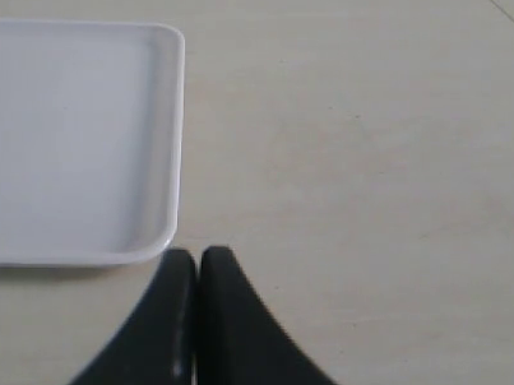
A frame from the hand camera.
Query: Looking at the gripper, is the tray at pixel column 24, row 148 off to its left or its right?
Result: Left
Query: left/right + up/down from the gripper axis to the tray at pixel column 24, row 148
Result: 11.2 centimetres to the left; 8.5 centimetres down
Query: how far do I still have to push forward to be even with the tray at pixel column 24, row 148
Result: Around 27.8 centimetres
